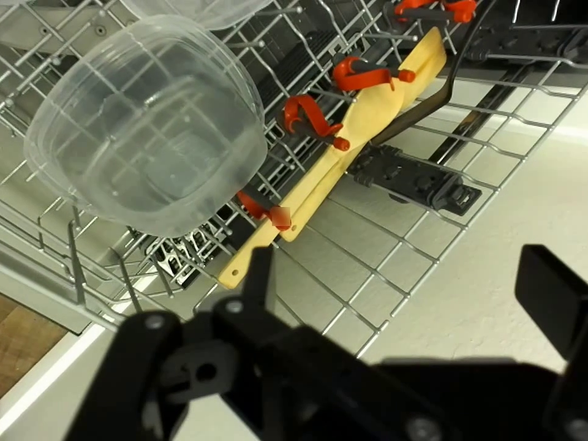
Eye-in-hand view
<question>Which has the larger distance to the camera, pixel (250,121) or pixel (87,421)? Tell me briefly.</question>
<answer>I'd go with pixel (250,121).</answer>
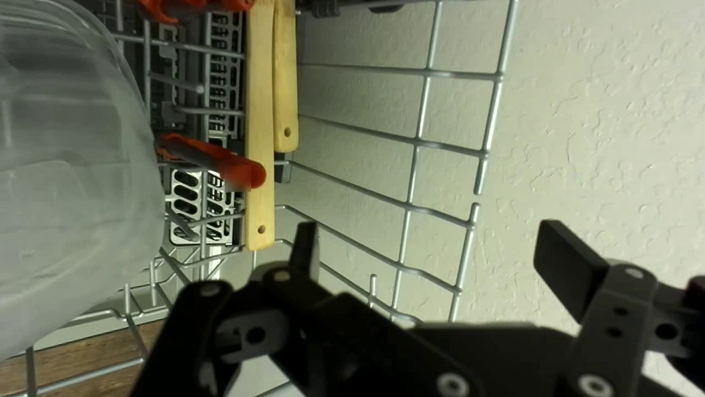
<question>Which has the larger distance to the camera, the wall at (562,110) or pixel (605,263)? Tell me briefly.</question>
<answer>I'd go with the wall at (562,110).</answer>
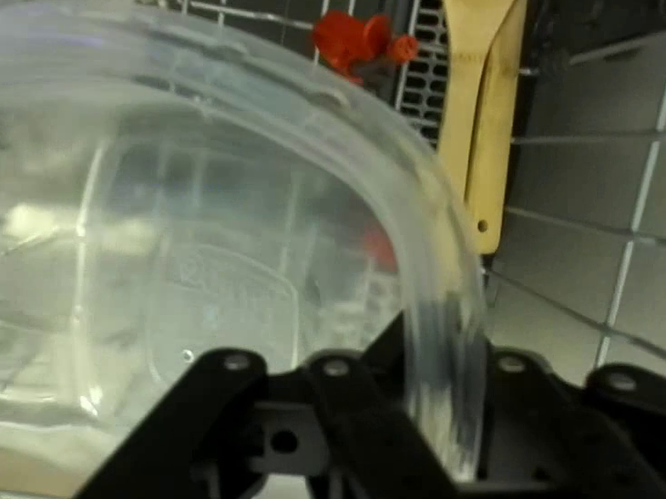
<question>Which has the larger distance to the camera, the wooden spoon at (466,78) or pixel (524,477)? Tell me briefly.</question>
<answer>I'd go with the wooden spoon at (466,78).</answer>
